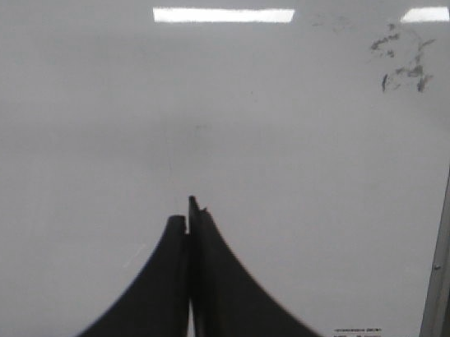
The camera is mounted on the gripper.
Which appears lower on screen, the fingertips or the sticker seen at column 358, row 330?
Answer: The sticker seen at column 358, row 330
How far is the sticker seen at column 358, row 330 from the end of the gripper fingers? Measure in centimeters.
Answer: About 36.8 centimetres
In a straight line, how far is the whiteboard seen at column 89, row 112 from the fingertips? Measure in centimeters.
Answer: About 25.6 centimetres
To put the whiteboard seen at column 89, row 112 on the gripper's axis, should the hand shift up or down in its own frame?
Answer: Down
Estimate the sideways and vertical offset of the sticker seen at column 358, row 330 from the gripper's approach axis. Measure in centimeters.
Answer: 16.6 centimetres to the right / 25.0 centimetres down
